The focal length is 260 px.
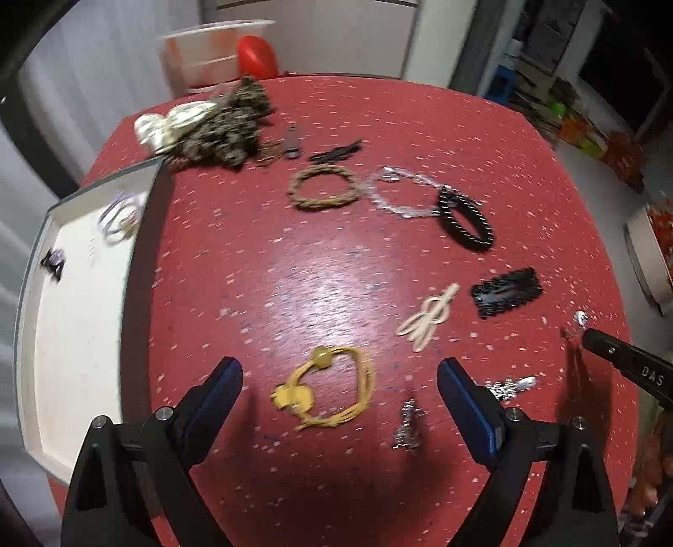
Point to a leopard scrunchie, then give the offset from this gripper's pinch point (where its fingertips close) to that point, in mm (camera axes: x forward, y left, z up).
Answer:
[227,126], offset (66, 105, 187)

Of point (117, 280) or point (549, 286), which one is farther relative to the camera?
point (549, 286)

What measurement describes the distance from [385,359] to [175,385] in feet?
0.47

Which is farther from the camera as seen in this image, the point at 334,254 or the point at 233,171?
the point at 233,171

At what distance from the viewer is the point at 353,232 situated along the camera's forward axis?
19.4cm

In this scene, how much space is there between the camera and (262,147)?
22.4 centimetres

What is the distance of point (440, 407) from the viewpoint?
150 millimetres

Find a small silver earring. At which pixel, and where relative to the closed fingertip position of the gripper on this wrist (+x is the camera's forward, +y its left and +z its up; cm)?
[407, 425], offset (1.4, -4.4, -5.3)

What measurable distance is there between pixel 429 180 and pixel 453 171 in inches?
1.55

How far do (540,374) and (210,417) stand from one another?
23.1 cm

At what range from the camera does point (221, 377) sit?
0.302 feet

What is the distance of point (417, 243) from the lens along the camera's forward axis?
19.4 centimetres

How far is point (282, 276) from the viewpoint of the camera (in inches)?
6.98

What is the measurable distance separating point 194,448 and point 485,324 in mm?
194

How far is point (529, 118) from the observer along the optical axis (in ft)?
4.39

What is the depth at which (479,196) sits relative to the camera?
0.727 ft

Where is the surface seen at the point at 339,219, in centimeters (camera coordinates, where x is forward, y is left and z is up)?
(19.7, -0.1, 5.2)

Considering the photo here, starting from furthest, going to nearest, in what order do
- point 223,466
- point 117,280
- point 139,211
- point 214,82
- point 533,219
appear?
point 214,82 > point 533,219 > point 139,211 > point 117,280 > point 223,466

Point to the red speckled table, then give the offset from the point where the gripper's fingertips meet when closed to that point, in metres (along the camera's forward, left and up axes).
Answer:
(337, 261), offset (0.053, 0.001, 0.053)

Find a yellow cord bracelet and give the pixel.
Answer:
(328, 391)

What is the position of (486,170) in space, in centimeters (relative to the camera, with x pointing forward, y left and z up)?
(24.0, -16.8, 13.3)

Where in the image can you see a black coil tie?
[465, 221]

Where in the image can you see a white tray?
(80,345)
